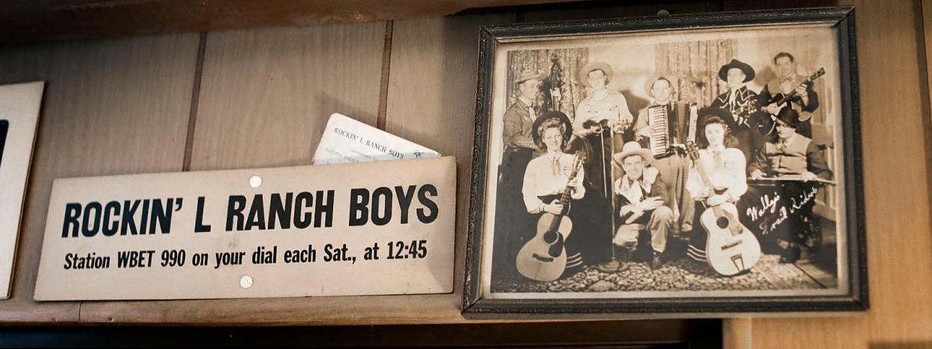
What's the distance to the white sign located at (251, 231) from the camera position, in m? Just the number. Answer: 1.084
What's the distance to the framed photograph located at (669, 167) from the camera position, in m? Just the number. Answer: 1.016
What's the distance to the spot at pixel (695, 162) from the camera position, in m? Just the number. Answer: 1.013
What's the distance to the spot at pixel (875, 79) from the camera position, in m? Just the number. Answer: 1.029
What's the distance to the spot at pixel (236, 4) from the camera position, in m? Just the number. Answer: 1.122
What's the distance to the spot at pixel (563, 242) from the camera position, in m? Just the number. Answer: 1.014
